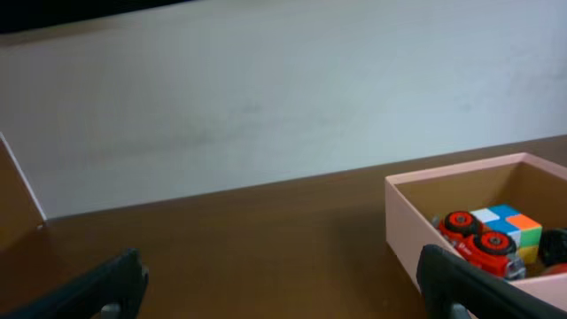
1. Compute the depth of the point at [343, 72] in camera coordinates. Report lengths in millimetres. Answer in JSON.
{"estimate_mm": 577}
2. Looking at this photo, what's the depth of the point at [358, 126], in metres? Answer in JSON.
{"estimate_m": 0.618}
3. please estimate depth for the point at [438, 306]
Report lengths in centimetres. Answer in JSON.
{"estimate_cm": 8.4}
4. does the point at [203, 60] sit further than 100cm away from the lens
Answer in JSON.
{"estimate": false}
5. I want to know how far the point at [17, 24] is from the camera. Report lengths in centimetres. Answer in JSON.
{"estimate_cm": 52.6}
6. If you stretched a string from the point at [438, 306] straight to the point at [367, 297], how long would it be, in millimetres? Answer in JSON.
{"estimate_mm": 278}
